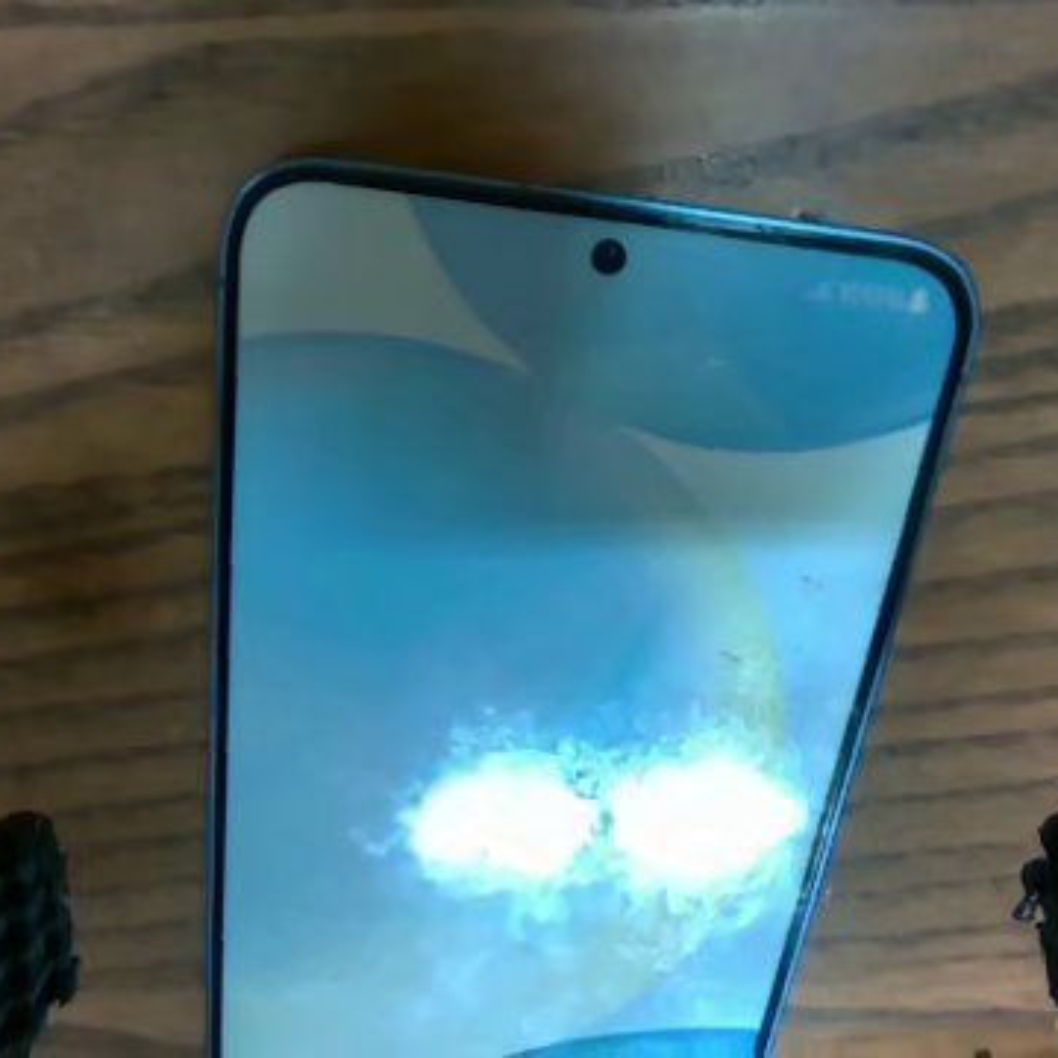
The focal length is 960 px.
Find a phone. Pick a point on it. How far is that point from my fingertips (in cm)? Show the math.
Where the fingertips would meet: pixel (519, 869), depth ~ 9.5 cm
Phone: pixel (589, 401), depth ~ 9.8 cm
Ahead = object depth - fingertip depth = 9.8 - 9.5 = 0.3 cm
Right of the fingertips ~ 0.7 cm
Down from the fingertips ~ -4.7 cm
Distance = sqrt(ahead**2 + right**2 + down**2) = sqrt(0.3**2 + 0.7**2 + (-4.7)**2) = 4.8 cm
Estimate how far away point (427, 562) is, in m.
0.10
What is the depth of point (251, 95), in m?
0.10
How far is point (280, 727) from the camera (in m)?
0.11
